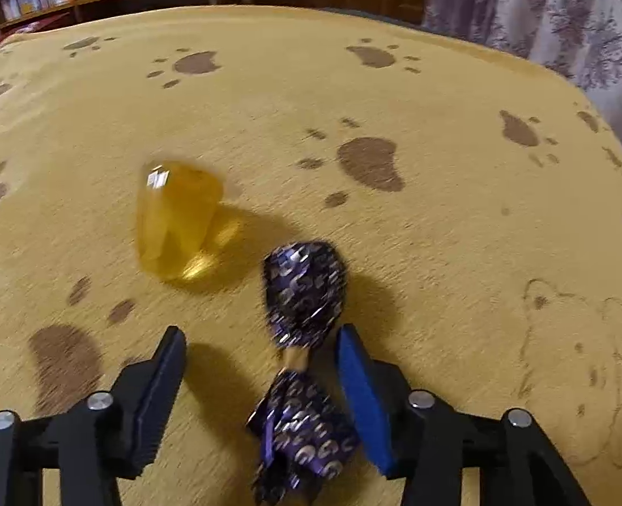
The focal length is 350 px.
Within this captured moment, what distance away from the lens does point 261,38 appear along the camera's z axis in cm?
26.8

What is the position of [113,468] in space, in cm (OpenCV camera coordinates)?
(-4.2, 4.9, 5.7)

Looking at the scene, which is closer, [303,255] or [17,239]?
[303,255]

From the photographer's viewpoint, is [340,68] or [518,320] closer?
[518,320]

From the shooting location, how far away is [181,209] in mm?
129

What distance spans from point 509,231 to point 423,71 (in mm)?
163

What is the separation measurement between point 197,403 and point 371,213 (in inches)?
4.47

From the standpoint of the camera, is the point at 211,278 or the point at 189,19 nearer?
the point at 211,278

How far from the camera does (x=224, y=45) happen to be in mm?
259

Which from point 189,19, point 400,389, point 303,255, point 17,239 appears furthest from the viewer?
point 189,19

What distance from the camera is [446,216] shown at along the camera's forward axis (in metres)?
0.169

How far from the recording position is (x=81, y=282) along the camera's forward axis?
5.22 inches

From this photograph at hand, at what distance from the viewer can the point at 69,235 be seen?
145 millimetres

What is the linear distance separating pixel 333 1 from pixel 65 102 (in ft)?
4.790

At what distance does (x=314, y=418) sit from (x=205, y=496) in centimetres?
4.9

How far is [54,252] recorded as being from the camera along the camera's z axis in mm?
139

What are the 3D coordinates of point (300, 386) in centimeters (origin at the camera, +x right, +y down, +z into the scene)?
(-0.2, 4.2, 10.4)

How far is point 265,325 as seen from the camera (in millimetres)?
132

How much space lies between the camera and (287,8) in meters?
0.304

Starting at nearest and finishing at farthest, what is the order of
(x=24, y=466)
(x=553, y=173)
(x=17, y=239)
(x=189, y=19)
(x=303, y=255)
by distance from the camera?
(x=24, y=466) < (x=303, y=255) < (x=17, y=239) < (x=553, y=173) < (x=189, y=19)

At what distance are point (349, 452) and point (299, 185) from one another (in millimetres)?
125

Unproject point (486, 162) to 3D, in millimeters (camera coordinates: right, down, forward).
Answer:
(113, -56, 197)

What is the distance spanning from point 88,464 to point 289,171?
6.17 inches
